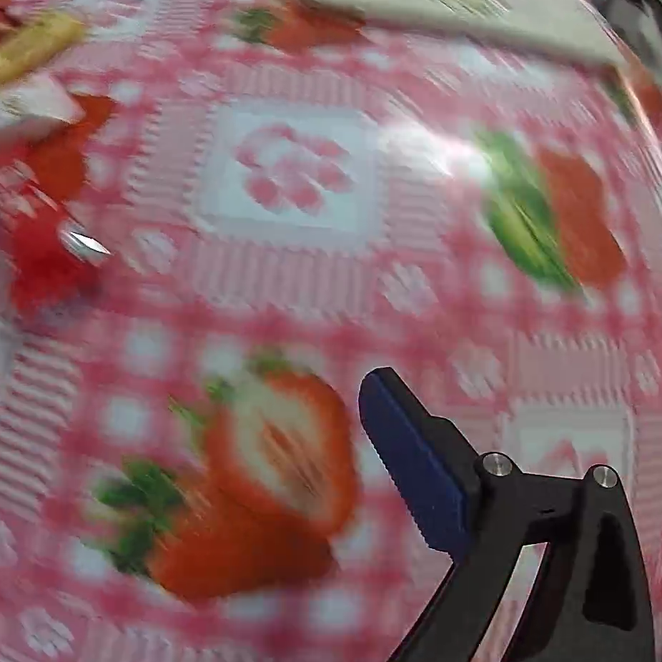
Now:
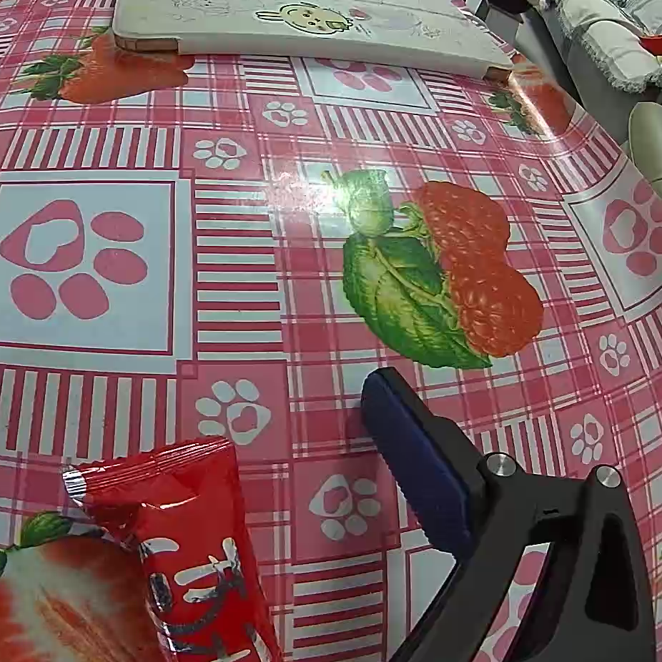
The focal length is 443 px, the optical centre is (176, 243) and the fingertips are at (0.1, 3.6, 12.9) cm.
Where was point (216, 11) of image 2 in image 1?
out of view
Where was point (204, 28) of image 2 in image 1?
out of view
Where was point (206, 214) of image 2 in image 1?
[389, 148]
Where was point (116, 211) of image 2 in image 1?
[323, 137]
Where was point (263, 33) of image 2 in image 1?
[425, 9]
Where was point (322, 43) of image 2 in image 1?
[472, 24]
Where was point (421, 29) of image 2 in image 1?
[551, 20]
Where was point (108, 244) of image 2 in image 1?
[319, 160]
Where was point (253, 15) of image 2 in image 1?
out of view
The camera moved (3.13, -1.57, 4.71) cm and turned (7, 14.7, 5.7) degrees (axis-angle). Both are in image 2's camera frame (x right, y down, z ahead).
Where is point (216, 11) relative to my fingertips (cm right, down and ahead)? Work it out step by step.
Same point in image 1: out of view, so can't triangulate
Depth by eye ≈ 21.1 cm
Right of the camera ≈ 2.2 cm
Down from the camera ≈ -12.3 cm
From the fingertips = (right, down, depth) − fingertips = (2.2, -12.3, 21.1) − (0.1, 3.6, 12.9) = (2.1, -15.9, 8.2) cm
Would the fingertips close on that exact spot? no
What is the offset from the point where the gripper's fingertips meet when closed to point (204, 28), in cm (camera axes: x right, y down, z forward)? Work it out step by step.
Same point in image 1: out of view, so can't triangulate
Depth by eye ≈ 19.9 cm
Right of the camera ≈ 1.4 cm
Down from the camera ≈ -10.6 cm
From the fingertips = (right, down, depth) − fingertips = (1.4, -10.6, 19.9) − (0.1, 3.6, 12.9) = (1.3, -14.2, 7.0) cm
Would the fingertips close on that exact spot? no
